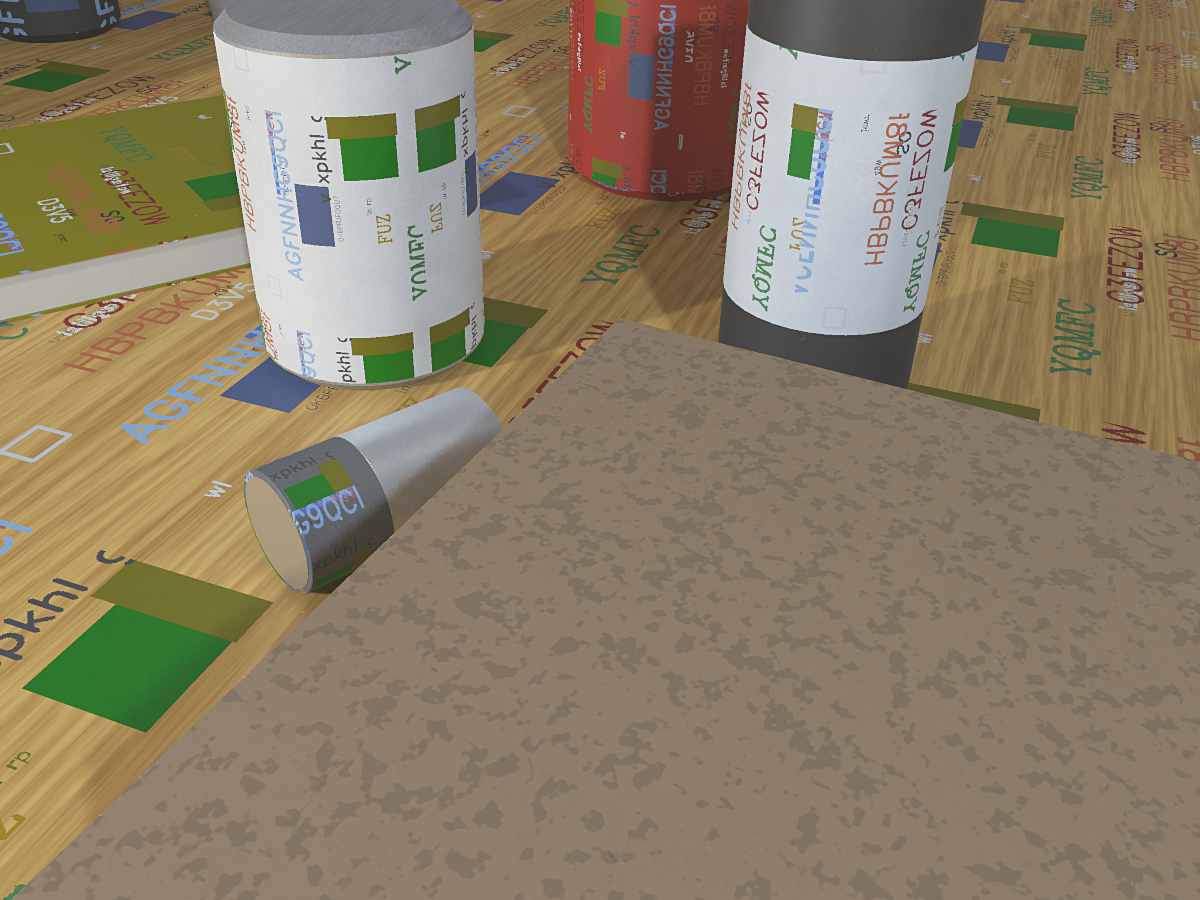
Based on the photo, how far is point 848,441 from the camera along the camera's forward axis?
0.23 meters

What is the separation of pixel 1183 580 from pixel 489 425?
0.17 m

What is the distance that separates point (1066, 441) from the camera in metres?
0.23

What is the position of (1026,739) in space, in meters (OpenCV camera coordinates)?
(0.062, 0.042, 0.166)

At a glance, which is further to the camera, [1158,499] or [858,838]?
[1158,499]

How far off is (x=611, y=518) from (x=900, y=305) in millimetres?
148

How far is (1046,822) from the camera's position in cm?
15.4

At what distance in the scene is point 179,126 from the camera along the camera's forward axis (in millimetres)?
517

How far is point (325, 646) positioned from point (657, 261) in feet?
0.98

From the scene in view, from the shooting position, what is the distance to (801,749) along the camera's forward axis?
0.16 m

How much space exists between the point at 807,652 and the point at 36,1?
2.222ft

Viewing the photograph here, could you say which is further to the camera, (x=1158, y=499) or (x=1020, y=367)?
(x=1020, y=367)

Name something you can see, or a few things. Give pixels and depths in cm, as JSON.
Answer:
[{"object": "battery", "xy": [361, 486], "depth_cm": 27.4}]

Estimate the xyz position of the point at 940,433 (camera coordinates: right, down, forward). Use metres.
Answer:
(0.070, -0.003, 0.233)

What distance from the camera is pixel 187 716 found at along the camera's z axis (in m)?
0.25

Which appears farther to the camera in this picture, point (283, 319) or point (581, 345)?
point (581, 345)

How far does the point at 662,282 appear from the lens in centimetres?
43.5

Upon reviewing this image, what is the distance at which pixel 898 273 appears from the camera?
0.31 metres
